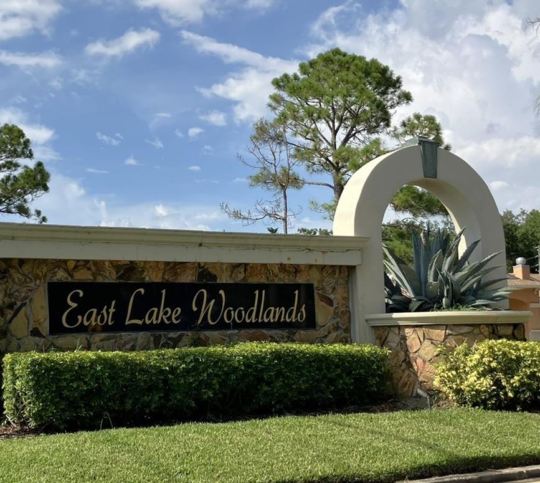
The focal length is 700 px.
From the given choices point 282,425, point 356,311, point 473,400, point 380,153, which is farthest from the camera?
point 380,153

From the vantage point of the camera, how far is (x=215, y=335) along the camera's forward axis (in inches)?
429

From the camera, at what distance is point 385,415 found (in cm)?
941

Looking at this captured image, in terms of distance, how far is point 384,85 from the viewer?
26723 millimetres

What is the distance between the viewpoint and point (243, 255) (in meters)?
11.1

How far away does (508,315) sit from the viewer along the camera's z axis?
11474 millimetres

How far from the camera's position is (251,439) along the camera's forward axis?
7.70 m

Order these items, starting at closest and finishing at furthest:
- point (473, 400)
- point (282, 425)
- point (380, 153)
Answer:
point (282, 425), point (473, 400), point (380, 153)

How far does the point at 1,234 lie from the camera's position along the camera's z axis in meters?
9.46

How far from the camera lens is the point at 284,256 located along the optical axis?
37.6 ft

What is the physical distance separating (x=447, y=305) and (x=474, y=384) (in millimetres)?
2089

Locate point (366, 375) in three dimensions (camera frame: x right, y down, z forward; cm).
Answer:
(147, 204, 1060)

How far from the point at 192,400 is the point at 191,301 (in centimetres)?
196

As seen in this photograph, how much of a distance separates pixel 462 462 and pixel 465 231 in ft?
25.2

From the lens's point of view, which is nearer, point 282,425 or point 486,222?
point 282,425

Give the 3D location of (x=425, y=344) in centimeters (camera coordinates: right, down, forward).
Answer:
(249, 165, 1116)

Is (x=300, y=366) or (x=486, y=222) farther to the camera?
(x=486, y=222)

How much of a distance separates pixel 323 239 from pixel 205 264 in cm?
209

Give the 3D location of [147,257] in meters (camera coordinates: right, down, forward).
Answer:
(-1.81, 0.24, 10.34)

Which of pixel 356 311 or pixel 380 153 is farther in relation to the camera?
pixel 380 153

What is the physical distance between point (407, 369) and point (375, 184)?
339 cm

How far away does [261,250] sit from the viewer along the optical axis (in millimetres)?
11279

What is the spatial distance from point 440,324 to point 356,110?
54.4ft
